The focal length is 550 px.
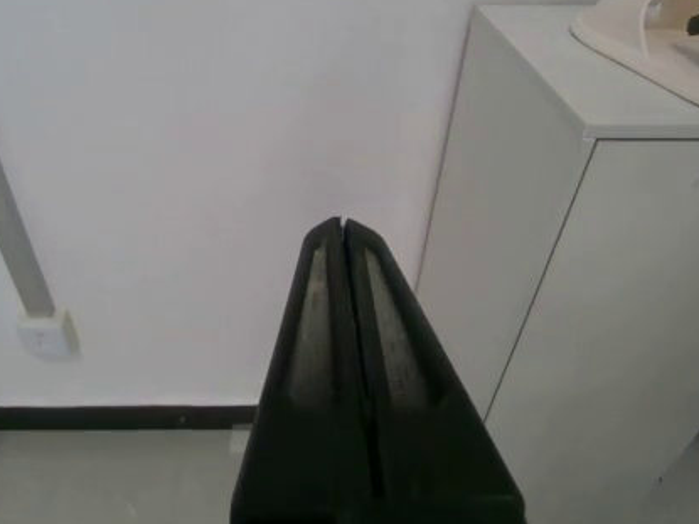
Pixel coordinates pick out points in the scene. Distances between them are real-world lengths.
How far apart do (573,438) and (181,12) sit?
1.837 feet

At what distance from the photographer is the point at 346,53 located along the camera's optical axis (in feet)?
1.80

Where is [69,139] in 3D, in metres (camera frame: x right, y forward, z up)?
(-0.304, 0.570, 0.134)

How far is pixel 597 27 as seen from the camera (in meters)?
0.43

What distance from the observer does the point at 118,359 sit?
2.616 feet

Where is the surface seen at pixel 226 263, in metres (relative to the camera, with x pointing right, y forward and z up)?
(-0.160, 0.700, -0.002)

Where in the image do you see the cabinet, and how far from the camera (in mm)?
[553, 288], 409 mm

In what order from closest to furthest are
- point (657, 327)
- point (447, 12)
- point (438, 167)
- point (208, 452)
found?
point (657, 327), point (447, 12), point (438, 167), point (208, 452)

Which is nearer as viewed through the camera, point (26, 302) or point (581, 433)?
point (581, 433)

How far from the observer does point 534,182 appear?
0.41 meters

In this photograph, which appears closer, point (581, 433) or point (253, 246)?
point (581, 433)

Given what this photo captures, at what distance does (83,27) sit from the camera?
0.50m

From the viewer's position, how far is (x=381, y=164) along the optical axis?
0.63 m

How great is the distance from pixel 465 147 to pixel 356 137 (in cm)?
12.1

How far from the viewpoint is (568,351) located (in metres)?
0.46

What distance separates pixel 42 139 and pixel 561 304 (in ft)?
1.75

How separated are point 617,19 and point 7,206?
631 millimetres

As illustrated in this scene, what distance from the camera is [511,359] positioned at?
459 mm
